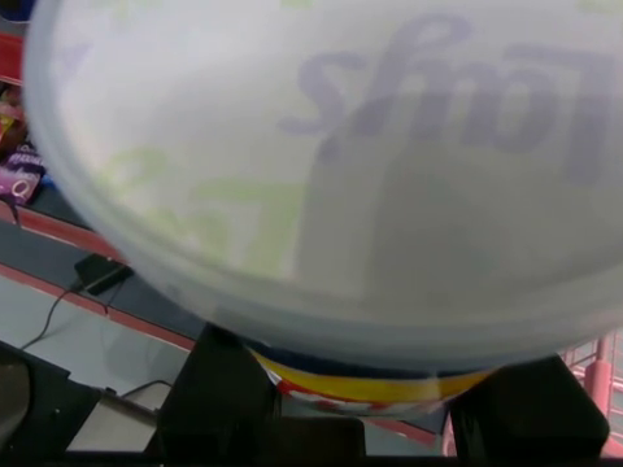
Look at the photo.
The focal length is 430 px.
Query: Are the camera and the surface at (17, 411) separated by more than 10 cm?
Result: Yes
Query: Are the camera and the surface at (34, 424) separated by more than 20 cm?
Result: Yes
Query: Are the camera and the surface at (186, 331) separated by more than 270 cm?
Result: No
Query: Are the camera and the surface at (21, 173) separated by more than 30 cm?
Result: Yes
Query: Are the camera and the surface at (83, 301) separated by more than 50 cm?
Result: Yes
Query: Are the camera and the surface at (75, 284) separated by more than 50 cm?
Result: Yes
